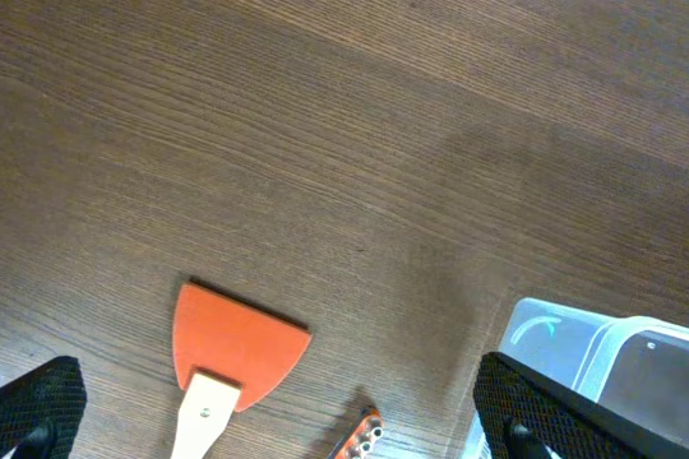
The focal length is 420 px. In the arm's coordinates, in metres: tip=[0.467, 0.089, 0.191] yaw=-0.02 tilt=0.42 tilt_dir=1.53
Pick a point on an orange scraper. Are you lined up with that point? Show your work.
Orange scraper: pixel (240, 348)
Going straight down, the gripper lands at: (279, 267)
Error right in the picture ≈ -0.027 m
Error up in the picture ≈ -0.058 m
Picture right, in the arm's axes = (cos(yaw), sin(yaw)) = (cos(-0.02), sin(-0.02)) = (1.000, -0.020)
Picture up, in the arm's axes = (-sin(yaw), cos(yaw)) = (0.020, 1.000)
Move = error right · picture right + error up · picture up = -0.027 · (1.000, -0.020) + (-0.058) · (0.020, 1.000) = (-0.028, -0.057) m
Goal = tip + move = (0.467, 0.089) + (-0.028, -0.057) = (0.439, 0.032) m
Length of the move = √((-0.028)² + (-0.057)²) = 0.064 m
Lined up (within 0.02 m)? 0.064 ≥ 0.02, so no
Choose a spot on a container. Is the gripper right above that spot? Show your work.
Container: pixel (555, 339)
Going straight down, the gripper lands at: (279, 267)
Error right in the picture ≈ 0.202 m
Error up in the picture ≈ -0.052 m
Picture right, in the arm's axes = (cos(yaw), sin(yaw)) = (cos(-0.02), sin(-0.02)) = (1.000, -0.020)
Picture up, in the arm's axes = (-sin(yaw), cos(yaw)) = (0.020, 1.000)
Move = error right · picture right + error up · picture up = 0.202 · (1.000, -0.020) + (-0.052) · (0.020, 1.000) = (0.201, -0.056) m
Goal = tip + move = (0.467, 0.089) + (0.201, -0.056) = (0.668, 0.033) m
Length of the move = √(0.201² + (-0.056)²) = 0.209 m
Lined up (within 0.02 m)? 0.209 ≥ 0.02, so no
